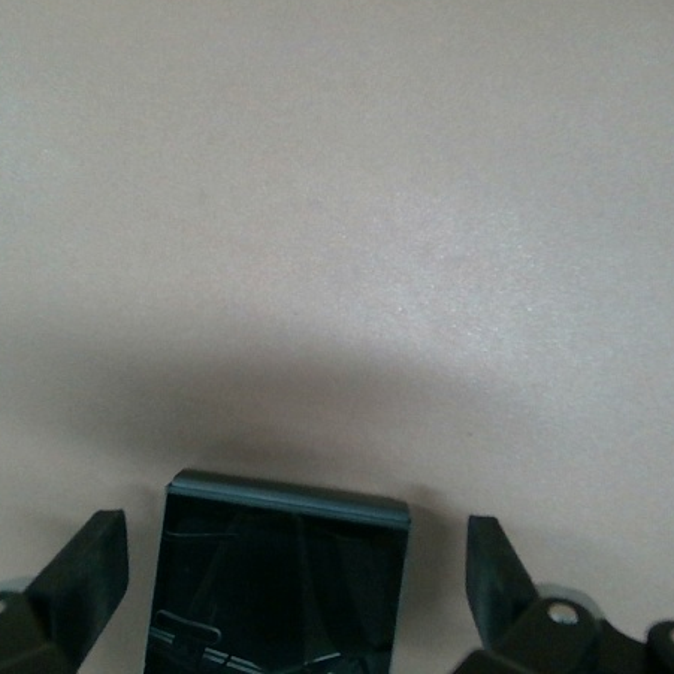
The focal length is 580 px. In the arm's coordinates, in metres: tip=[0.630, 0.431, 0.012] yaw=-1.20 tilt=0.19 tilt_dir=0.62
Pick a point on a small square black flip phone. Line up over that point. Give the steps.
Small square black flip phone: at (284, 564)
Going straight down, the gripper lands at: (303, 525)
Gap right in the image ≈ -0.005 m
Gap up in the image ≈ -0.011 m
Image right, in the arm's axes = (cos(yaw), sin(yaw)) = (cos(-1.20), sin(-1.20)) = (0.362, -0.932)
Image up, in the arm's axes = (-sin(yaw), cos(yaw)) = (0.932, 0.362)
Move = gap right × image right + gap up × image up = -0.005 × (0.362, -0.932) + (-0.011) × (0.932, 0.362) = (-0.012, 0.001) m
Target = tip + move = (0.630, 0.431) + (-0.012, 0.001) = (0.618, 0.432) m
Distance to move = √((-0.012)² + 0.001²) = 0.012 m
Lined up to begin with (within 0.02 m)? 0.012 < 0.02, so yes
